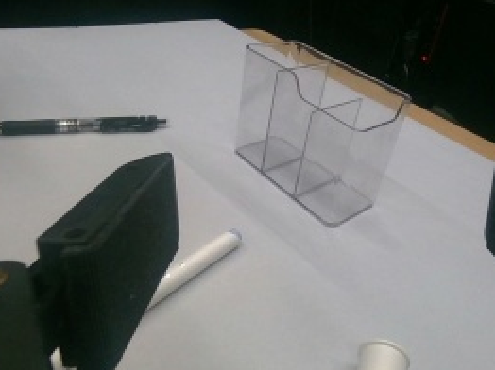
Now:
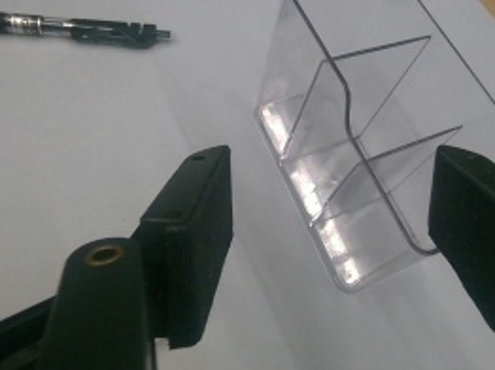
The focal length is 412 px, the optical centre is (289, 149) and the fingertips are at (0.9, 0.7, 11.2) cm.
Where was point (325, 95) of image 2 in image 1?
[284, 90]
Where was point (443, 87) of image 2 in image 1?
[346, 84]
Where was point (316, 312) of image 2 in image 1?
[316, 239]
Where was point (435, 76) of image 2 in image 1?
[340, 81]
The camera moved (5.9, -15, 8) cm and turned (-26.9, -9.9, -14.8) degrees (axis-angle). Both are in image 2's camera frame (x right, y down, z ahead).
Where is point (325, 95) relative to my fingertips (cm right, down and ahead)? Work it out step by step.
Match in image 1: (284, 90)
Lens distortion: small
Corrected for the turn = (284, 90) rotated by (26.9, 9.9, 14.8) degrees = (411, -130)
Disparity in y = -130 - 95 = -225 px
Pixels from centre = -130 - 149 = -279 px
Depth = (focal length × move down - pixels from centre × move ahead) / disparity = (412 × (-15) - (-279) × 8) / (-225) = (-6180 - (-2232)) / (-225) = -3948 / (-225) = 17.5 cm
Right of the camera = (x - centre x) × depth / focal length = (325 - 289) × 17.5 / 412 = 1.5 cm
Down from the camera = (y - centre y) × depth / focal length = (95 - 149) × 17.5 / 412 = -2.3 cm
From the fingertips = (right, down, depth) - fingertips = (1.5, -2.3, 17.5) - (0.9, 0.7, 11.2) = (0.6, -3.0, 6.3) cm
Would closing now pinch that exact spot? no
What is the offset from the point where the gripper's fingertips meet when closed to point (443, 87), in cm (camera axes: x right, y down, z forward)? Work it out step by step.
Match in image 1: (346, 84)
Lens distortion: small
Corrected for the turn = (346, 84) rotated by (26.9, 9.9, 14.8) degrees = (491, -122)
Disparity in y = -122 - 87 = -209 px
Pixels from centre = -122 - 149 = -271 px
Depth = (focal length × move down - pixels from centre × move ahead) / disparity = (412 × (-15) - (-271) × 8) / (-209) = (-6180 - (-2168)) / (-209) = -4012 / (-209) = 19.2 cm
Right of the camera = (x - centre x) × depth / focal length = (443 - 289) × 19.2 / 412 = 7.2 cm
Down from the camera = (y - centre y) × depth / focal length = (87 - 149) × 19.2 / 412 = -2.9 cm
From the fingertips = (right, down, depth) - fingertips = (7.2, -2.9, 19.2) - (0.9, 0.7, 11.2) = (6.3, -3.6, 8.0) cm
Would closing now pinch that exact spot? no
